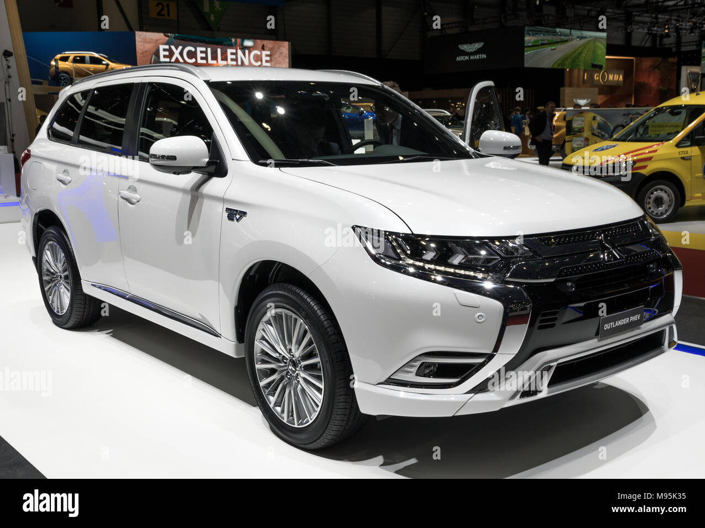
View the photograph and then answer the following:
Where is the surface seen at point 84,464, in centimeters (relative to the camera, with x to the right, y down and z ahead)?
(-116, 87, 316)

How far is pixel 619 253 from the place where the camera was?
9.68ft

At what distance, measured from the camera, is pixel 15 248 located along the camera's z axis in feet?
28.4

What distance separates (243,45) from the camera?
18976mm

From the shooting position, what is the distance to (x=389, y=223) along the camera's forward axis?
108 inches

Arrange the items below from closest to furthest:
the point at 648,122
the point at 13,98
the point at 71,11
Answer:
1. the point at 648,122
2. the point at 13,98
3. the point at 71,11

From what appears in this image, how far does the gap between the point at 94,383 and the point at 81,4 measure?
22678 mm

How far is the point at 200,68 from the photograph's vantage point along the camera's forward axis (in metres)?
3.92

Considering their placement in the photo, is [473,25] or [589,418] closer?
[589,418]

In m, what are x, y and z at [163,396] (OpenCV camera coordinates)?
(-1.02, 0.72, 3.94)

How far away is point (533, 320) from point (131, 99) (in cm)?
275

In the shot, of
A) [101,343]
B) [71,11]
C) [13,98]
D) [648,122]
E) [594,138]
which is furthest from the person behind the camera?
[71,11]

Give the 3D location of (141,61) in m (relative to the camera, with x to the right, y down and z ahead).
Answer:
(-5.03, -4.84, 17.40)

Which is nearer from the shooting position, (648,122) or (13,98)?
(648,122)

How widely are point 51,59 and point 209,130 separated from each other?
1571cm

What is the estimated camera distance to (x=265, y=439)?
3.39m

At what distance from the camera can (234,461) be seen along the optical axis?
3.17m

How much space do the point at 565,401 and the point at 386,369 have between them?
144cm

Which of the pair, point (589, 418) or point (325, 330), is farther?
point (589, 418)

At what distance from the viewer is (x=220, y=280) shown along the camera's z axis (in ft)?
11.2

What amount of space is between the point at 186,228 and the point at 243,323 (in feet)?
1.83

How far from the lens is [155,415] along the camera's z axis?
368cm

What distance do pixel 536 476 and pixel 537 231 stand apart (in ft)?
3.34
